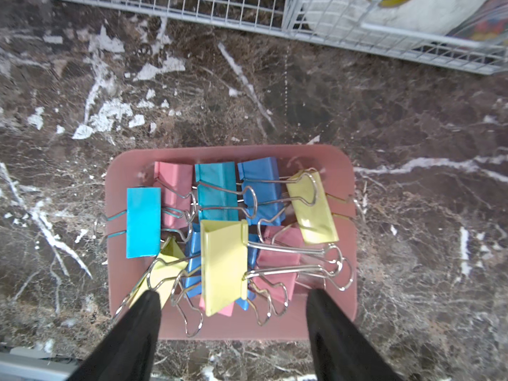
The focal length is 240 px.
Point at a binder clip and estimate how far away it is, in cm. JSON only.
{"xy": [216, 175], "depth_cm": 19.3}
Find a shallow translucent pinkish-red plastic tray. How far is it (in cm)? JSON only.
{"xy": [134, 172], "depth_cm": 19.5}
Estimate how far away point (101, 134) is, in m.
0.220
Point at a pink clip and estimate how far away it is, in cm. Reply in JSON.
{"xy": [173, 174], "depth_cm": 19.4}
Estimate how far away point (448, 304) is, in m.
0.211
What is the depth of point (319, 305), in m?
0.085
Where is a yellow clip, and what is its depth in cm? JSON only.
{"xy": [223, 235], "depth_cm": 15.6}
